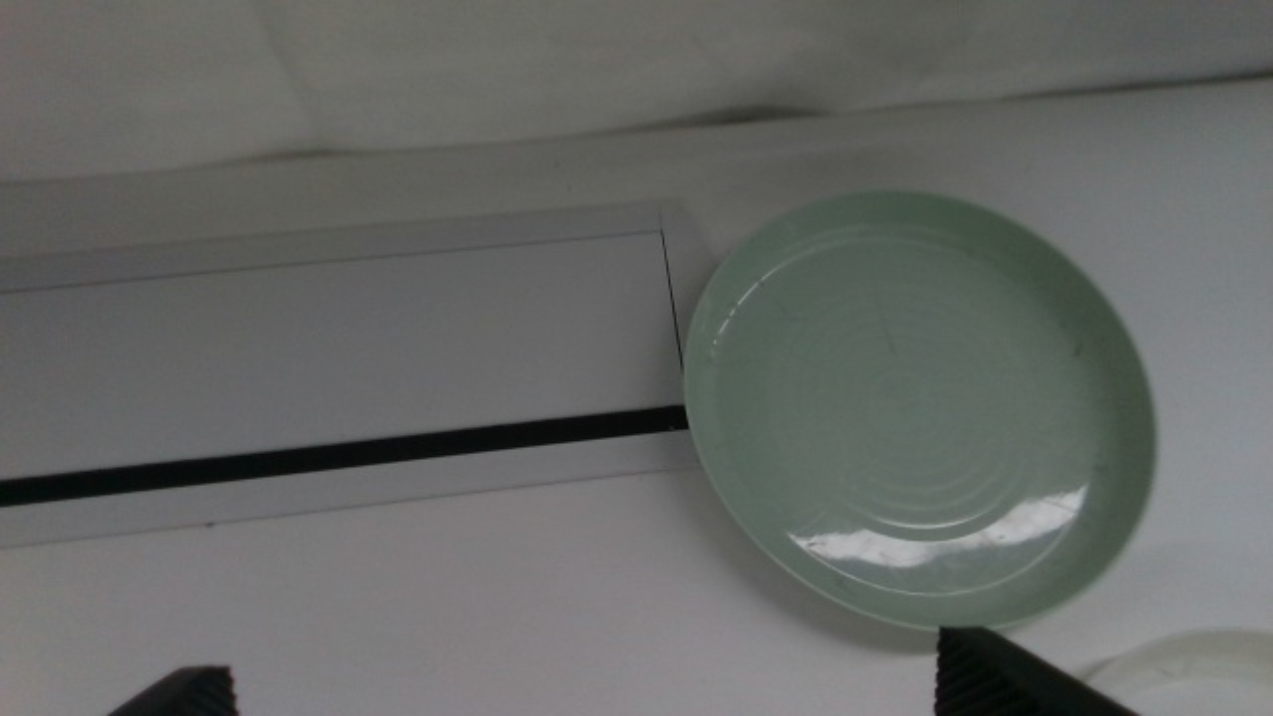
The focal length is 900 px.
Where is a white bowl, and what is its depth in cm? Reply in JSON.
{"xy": [1194, 673], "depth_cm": 33.1}
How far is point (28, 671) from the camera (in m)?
0.338
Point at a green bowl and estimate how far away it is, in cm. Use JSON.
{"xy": [919, 406], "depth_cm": 37.4}
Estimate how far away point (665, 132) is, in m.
0.429
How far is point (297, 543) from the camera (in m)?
0.354
